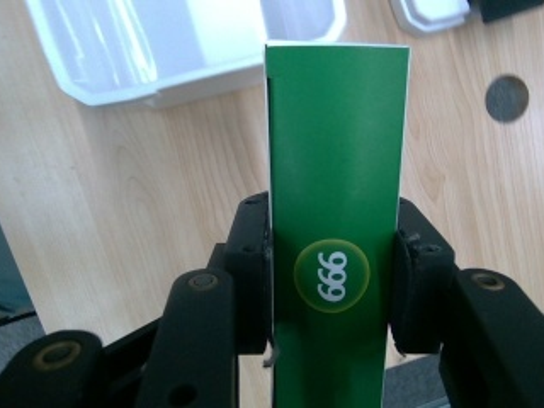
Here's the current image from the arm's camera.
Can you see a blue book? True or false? False.
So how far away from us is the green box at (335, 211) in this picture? 8.2 centimetres.
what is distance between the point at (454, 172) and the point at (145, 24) 33.2 centimetres.
